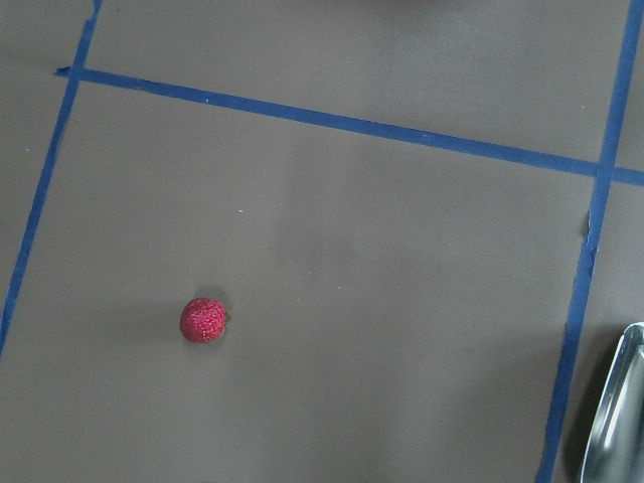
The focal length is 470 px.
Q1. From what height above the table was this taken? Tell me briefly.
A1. The lens's height over the table is 33 cm.

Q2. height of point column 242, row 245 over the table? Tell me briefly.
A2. Point column 242, row 245 is 0 cm above the table.

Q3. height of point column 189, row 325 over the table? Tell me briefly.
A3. Measured up from the table, point column 189, row 325 is at 3 cm.

